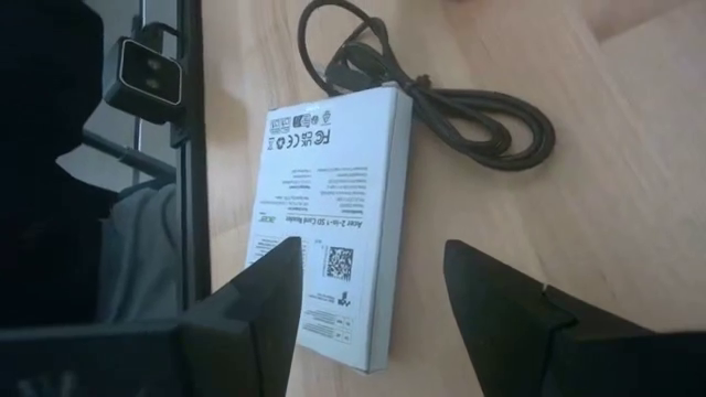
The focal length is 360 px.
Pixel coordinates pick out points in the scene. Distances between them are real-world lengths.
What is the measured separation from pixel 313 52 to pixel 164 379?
0.214 metres

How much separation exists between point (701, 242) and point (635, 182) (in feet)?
0.079

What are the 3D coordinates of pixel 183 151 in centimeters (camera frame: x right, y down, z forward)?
(-12.7, -3.5, 27.1)

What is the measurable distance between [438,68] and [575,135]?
0.068 metres

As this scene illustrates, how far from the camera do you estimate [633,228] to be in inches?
4.57

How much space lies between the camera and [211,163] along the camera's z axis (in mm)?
252

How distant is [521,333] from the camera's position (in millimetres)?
69

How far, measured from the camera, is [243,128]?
24.2 centimetres

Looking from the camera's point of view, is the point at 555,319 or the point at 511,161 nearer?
the point at 555,319

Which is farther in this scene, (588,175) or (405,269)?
(405,269)

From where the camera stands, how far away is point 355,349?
0.464 feet

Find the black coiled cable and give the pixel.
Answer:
[442, 94]

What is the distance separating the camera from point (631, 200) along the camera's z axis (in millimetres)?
118

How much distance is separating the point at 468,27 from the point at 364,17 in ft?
0.178

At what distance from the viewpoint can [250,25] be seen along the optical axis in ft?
0.870

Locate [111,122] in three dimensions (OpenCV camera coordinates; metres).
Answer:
(-1.355, -0.424, 2.015)

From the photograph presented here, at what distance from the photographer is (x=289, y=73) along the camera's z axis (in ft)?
0.751

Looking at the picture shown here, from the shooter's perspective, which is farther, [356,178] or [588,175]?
[356,178]
